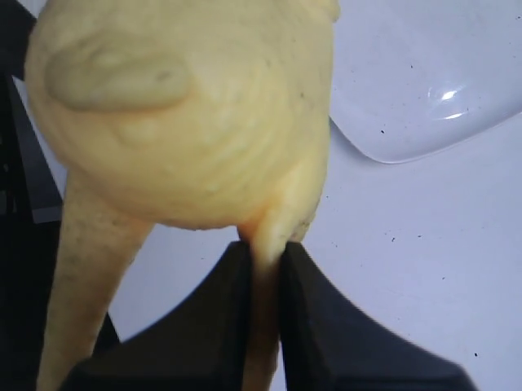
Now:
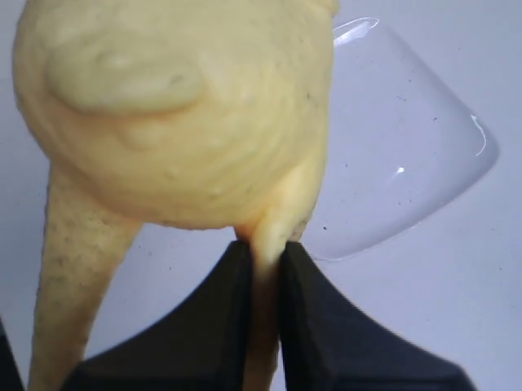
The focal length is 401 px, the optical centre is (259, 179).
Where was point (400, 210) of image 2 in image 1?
[466, 120]
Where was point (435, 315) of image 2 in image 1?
[488, 228]
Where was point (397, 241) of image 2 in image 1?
[457, 152]
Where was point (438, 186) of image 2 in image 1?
[511, 96]
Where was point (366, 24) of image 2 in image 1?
out of view
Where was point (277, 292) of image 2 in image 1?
on the gripper
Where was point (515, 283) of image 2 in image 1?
out of view
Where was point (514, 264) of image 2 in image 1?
out of view
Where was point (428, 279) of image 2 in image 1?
[486, 193]
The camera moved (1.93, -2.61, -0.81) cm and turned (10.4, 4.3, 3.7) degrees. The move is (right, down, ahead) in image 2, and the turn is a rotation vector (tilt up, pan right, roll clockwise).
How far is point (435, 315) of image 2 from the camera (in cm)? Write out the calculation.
Match in image 1: (488, 228)
Lens distortion: small
With the camera's turn undone = (488, 228) rotated by (-10.4, -4.3, -3.7) degrees = (462, 287)
Disparity in y = 287 - 315 = -28 px
Pixels from centre = 287 - 179 = 108 px
Depth = (focal length · move down - pixels from centre · move ahead) / disparity = (401 · (-2.61) - 108 · (-0.81)) / (-28) = (-1046.61 - (-87.48)) / (-28) = -959.13 / (-28) = 34.3 cm
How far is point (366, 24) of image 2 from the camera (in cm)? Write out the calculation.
Match in image 1: out of view, so can't triangulate
Depth by eye ≈ 48.0 cm
